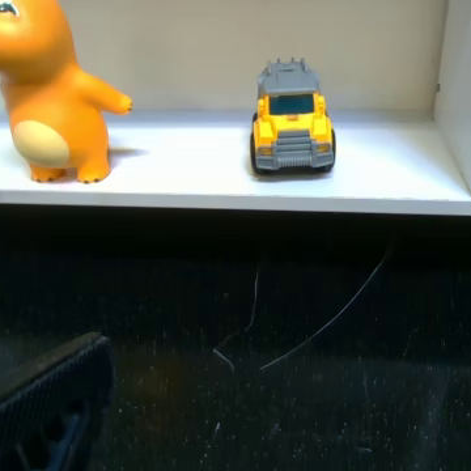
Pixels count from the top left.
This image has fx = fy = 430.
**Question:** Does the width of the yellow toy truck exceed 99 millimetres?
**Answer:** No

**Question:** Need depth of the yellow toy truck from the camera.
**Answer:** 296 millimetres

